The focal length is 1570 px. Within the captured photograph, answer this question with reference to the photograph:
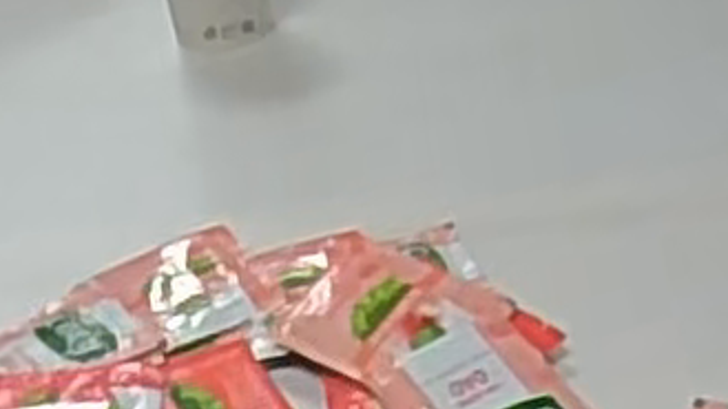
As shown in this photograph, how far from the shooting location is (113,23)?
2.768 feet

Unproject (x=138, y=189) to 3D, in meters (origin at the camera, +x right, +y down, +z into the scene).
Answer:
(-0.110, -0.008, 0.767)

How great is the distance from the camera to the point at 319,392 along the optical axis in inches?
23.04

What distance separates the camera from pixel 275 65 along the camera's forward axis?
81.4 centimetres

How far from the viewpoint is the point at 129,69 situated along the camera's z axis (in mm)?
816

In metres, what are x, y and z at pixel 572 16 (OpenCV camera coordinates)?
(0.111, -0.101, 0.835)

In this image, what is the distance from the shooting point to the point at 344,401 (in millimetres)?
577

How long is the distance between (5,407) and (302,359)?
0.362 ft

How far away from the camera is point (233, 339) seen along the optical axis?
0.61 metres

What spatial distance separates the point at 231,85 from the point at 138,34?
66 mm

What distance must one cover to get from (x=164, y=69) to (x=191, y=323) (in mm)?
231

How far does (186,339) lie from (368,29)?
0.27m

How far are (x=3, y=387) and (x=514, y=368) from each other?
19.0 centimetres

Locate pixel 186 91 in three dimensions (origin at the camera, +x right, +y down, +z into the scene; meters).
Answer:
(-0.091, -0.058, 0.805)

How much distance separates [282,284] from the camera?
634mm

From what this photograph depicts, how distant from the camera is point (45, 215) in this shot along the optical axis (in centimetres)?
75.7

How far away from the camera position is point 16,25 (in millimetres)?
848

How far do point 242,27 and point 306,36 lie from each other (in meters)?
0.03
